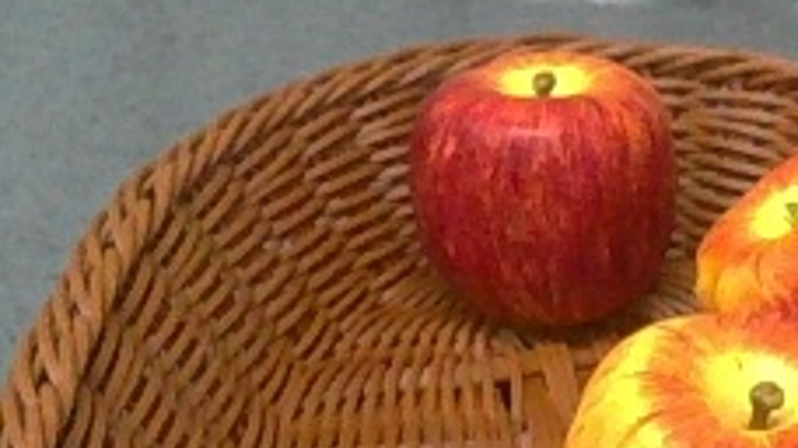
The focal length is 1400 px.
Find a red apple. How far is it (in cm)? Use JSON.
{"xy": [544, 166], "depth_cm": 34.0}
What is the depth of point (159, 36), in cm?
60.8
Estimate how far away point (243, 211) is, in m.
0.36
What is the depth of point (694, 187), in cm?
41.2
